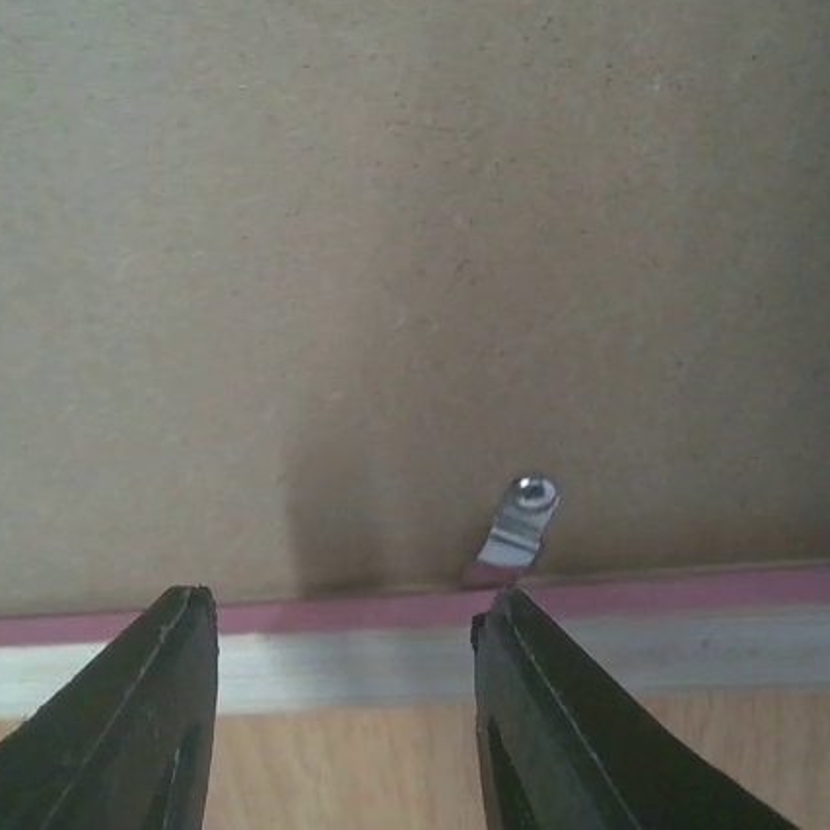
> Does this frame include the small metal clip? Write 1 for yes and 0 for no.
1
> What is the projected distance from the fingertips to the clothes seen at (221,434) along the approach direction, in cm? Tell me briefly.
I can't see the clothes here.
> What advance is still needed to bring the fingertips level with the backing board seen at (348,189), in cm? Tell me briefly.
It's 3.1 cm.
